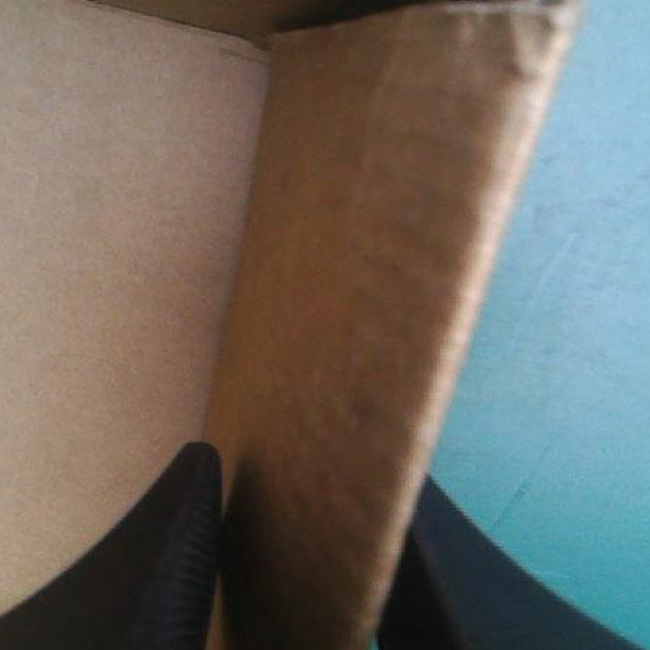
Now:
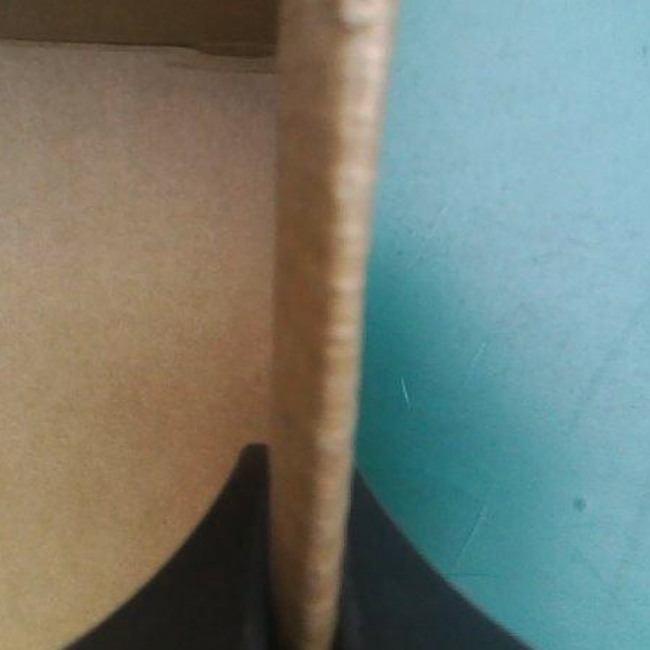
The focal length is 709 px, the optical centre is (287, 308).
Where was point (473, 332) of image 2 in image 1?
[558, 220]
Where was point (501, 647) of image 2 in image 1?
on the gripper
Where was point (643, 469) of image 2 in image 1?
out of view
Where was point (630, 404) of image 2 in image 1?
out of view
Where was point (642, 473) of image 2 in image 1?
out of view
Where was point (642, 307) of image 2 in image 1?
out of view
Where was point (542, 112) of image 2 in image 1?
out of view
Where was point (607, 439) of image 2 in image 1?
out of view
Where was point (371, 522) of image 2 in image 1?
on the gripper
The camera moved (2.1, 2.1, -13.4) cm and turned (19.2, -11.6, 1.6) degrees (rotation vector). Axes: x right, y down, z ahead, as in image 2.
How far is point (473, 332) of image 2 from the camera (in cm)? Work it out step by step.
In image 1: (558, 220)
Lens distortion: small
Without the rotation = (558, 220) rotated by (-19.2, 11.6, -1.6) degrees = (746, 454)
Shift in x = 746 − 473 = 273 px
Pixels from centre = 746 − 287 = 459 px
Depth = (focal length × move right − pixels from centre × move ahead) ÷ shift = (709 × 2.1 − 459 × (-13.4)) ÷ 273 = (1488.9 − (-6150.6)) ÷ 273 = 7639.5 ÷ 273 = 28.0 cm
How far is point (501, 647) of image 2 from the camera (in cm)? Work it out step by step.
In image 1: it moves with the camera, so can't triangulate
Estimated depth ≈ 6.6 cm
